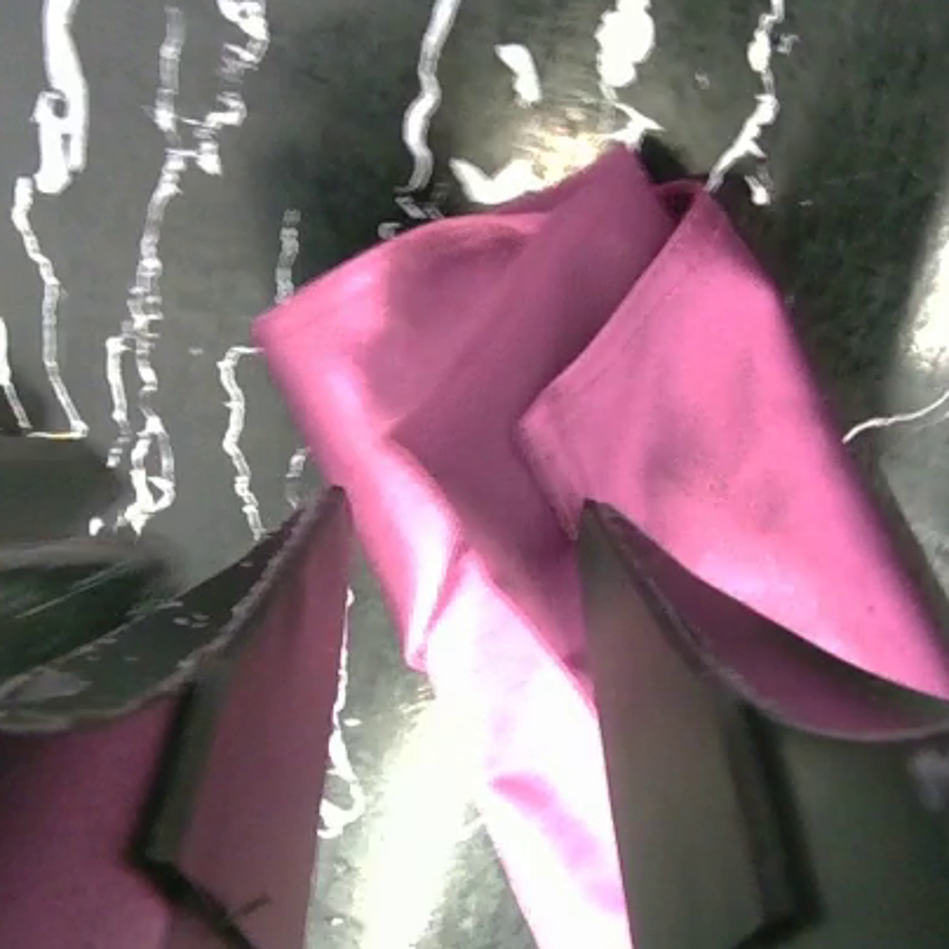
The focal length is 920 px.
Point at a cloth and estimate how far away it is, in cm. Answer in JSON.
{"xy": [567, 344], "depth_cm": 16.0}
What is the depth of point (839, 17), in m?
0.146
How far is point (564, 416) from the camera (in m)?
0.158
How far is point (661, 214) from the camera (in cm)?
16.3
